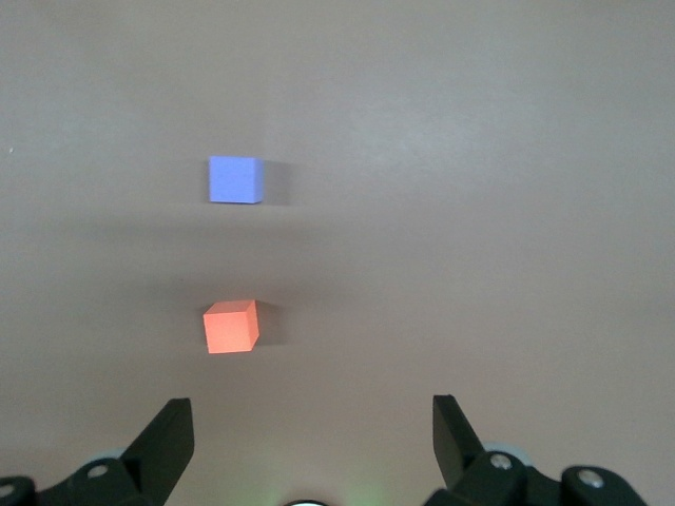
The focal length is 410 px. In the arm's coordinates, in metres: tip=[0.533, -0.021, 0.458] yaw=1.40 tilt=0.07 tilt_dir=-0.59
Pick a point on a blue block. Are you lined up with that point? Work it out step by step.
Blue block: at (235, 176)
Spot straight below the gripper: (338, 239)
Gap right in the picture ≈ -0.135 m
Gap up in the picture ≈ 0.094 m
Picture right, in the arm's axes = (cos(yaw), sin(yaw)) = (cos(1.40), sin(1.40)) = (0.170, 0.985)
Picture up, in the arm's axes = (-sin(yaw), cos(yaw)) = (-0.985, 0.170)
Move = gap right × picture right + gap up × picture up = -0.135 × (0.170, 0.985) + 0.094 × (-0.985, 0.170) = (-0.116, -0.117) m
Goal = tip + move = (0.533, -0.021) + (-0.116, -0.117) = (0.417, -0.138) m
Distance to move = √((-0.116)² + (-0.117)²) = 0.165 m
Lined up (within 0.02 m)? 0.165 ≥ 0.02, so no
